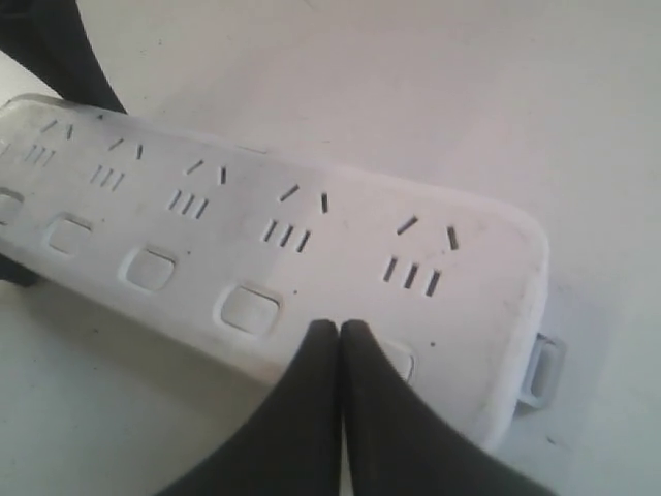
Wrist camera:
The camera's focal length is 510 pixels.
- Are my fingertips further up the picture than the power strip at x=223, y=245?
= no
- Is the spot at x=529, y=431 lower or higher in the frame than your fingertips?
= lower
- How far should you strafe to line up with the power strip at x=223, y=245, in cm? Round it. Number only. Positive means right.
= -3
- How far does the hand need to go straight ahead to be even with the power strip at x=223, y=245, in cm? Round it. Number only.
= 4
